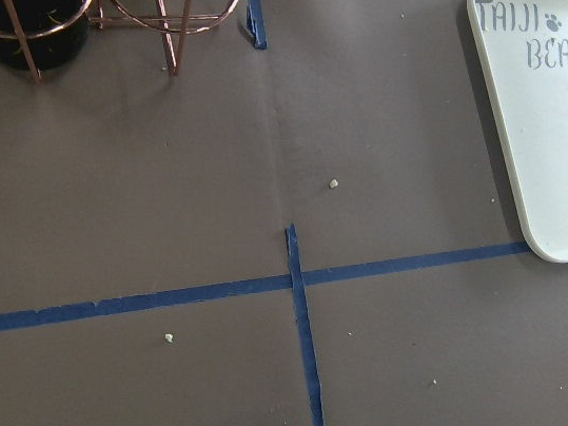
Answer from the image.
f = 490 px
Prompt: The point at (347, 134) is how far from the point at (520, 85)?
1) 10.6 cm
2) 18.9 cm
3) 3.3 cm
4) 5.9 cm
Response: 2

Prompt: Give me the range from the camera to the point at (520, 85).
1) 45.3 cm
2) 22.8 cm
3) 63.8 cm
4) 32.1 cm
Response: 1

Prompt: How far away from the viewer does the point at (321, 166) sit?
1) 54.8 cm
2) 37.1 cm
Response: 2

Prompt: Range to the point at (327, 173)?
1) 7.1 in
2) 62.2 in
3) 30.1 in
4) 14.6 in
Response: 4

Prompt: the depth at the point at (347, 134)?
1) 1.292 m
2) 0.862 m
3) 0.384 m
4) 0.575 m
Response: 3

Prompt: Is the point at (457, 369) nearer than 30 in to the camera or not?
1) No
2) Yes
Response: 2

